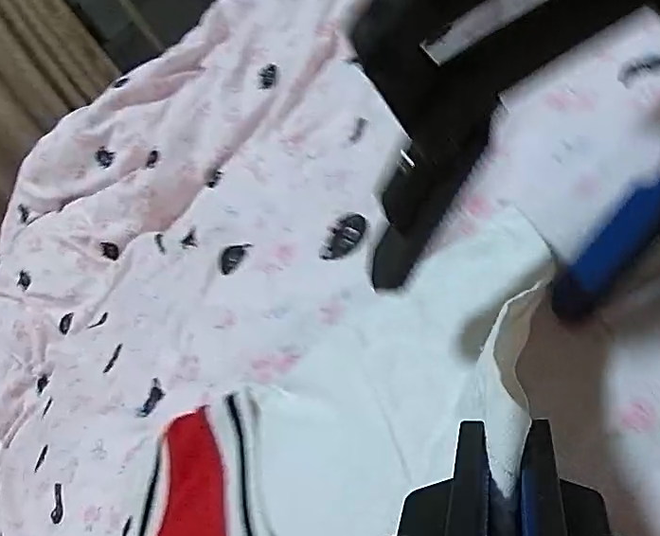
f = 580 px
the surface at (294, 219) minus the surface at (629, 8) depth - 30.6 centimeters
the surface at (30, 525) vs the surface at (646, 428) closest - The surface at (646, 428)
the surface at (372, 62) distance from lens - 11.9 centimeters
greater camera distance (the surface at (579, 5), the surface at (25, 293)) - The surface at (25, 293)
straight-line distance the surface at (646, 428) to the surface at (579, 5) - 11.2 centimeters
